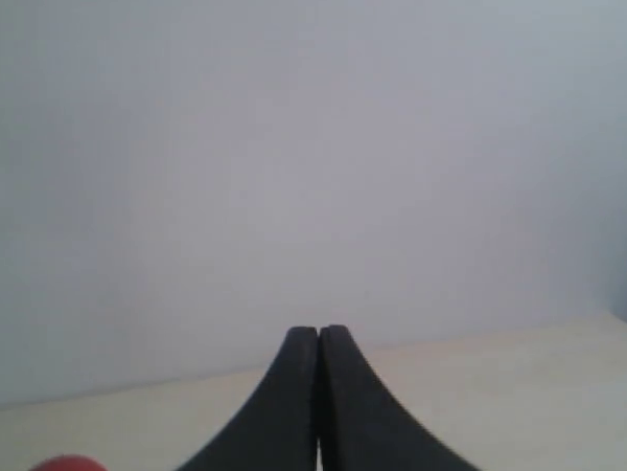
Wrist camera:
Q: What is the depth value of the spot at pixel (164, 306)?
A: 0.683m
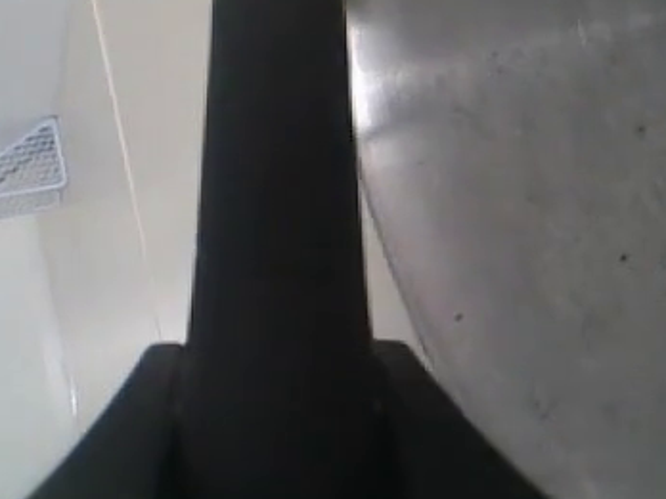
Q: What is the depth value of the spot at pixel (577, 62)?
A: 0.177m
